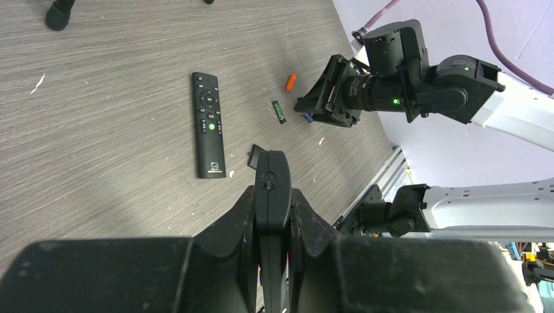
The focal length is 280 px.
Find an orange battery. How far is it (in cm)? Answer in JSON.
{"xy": [293, 75], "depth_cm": 54.5}
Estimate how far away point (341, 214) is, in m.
0.576
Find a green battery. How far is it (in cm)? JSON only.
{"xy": [276, 102], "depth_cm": 50.4}
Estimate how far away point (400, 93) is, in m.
0.386
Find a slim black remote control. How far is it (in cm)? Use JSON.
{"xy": [210, 153], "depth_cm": 38.4}
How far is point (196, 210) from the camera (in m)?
0.370
